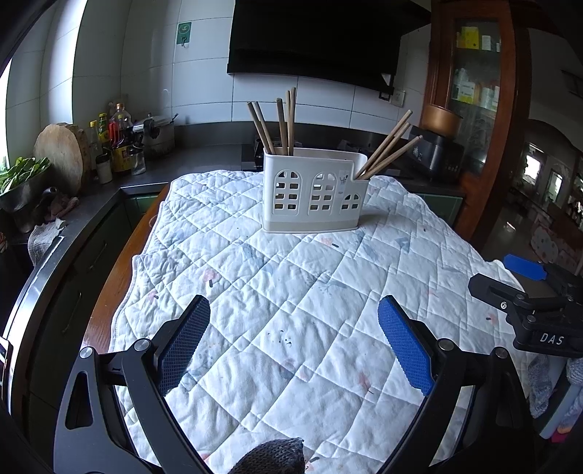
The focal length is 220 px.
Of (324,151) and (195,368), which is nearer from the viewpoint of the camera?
(195,368)

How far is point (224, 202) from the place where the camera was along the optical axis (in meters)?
0.489

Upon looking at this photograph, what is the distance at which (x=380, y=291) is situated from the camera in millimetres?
310

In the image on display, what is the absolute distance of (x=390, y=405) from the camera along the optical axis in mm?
168

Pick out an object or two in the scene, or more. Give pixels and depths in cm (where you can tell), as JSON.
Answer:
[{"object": "white utensil holder", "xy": [315, 195], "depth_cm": 37.7}, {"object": "quilted cloth", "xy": [292, 284], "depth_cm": 30.8}, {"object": "dark counter", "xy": [109, 190], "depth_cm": 56.6}, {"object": "round wooden board", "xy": [64, 153]}, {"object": "wooden cabinet", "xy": [474, 91]}]

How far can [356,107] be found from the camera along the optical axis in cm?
109.3

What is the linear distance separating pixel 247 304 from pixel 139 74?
1.268 metres

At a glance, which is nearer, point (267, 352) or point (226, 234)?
point (267, 352)

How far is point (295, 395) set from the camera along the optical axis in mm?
182

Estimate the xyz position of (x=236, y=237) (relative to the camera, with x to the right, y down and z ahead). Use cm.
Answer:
(-10.1, 0.3, 38.7)

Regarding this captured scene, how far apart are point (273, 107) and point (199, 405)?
1.199m

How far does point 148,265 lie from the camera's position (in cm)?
29.2

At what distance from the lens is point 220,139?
1.038 m

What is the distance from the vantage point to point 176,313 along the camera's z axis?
0.245 metres

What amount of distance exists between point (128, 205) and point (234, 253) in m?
0.577

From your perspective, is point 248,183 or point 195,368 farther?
point 248,183

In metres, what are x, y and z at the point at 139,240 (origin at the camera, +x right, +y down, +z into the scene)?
(-0.298, 0.010, 0.359)

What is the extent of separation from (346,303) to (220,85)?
44.37 inches
